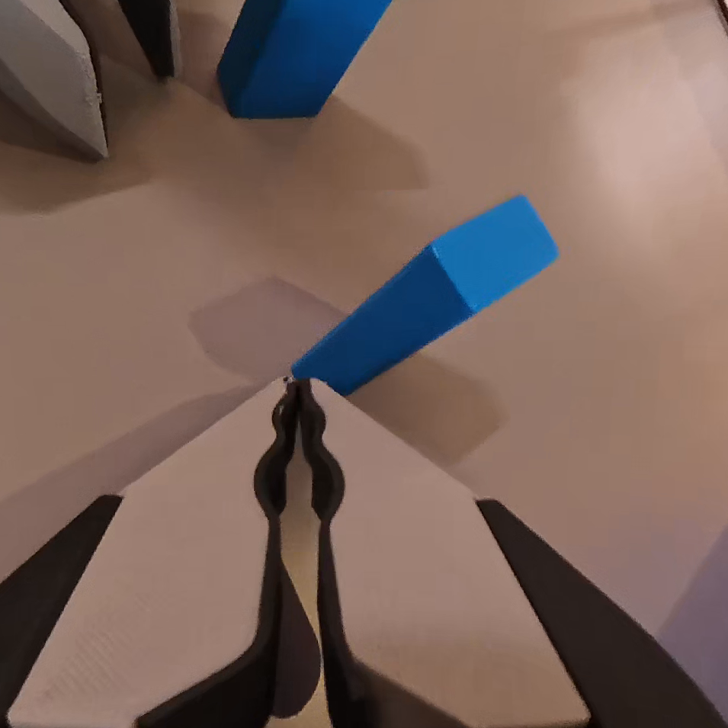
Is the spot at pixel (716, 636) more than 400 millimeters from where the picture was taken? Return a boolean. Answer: False
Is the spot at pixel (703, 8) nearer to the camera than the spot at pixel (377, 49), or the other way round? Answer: The nearer to the camera, of the spot at pixel (377, 49) and the spot at pixel (703, 8), is the spot at pixel (377, 49).
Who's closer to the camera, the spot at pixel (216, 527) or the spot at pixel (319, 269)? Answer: The spot at pixel (216, 527) and the spot at pixel (319, 269) differ in depth, and the closer of them is the spot at pixel (216, 527).
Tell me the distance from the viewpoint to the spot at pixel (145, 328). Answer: The distance from the camera to the spot at pixel (145, 328) comes out to 141 millimeters.
